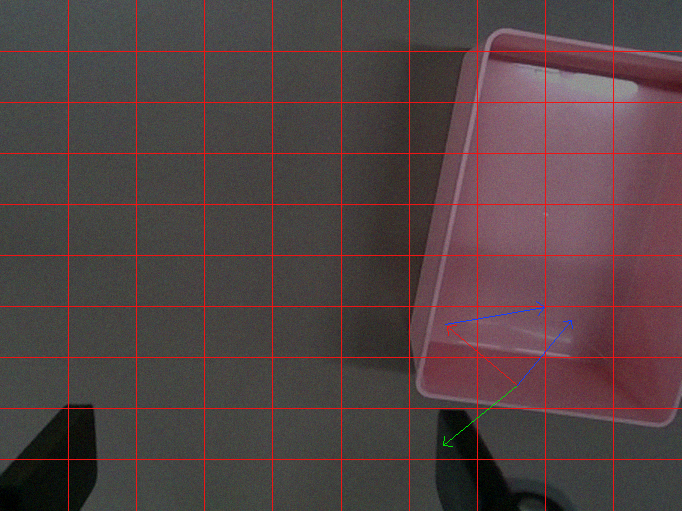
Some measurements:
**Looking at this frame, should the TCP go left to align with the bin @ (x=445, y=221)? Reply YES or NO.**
NO.

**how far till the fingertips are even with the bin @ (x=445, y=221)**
Still 13.5 inches.

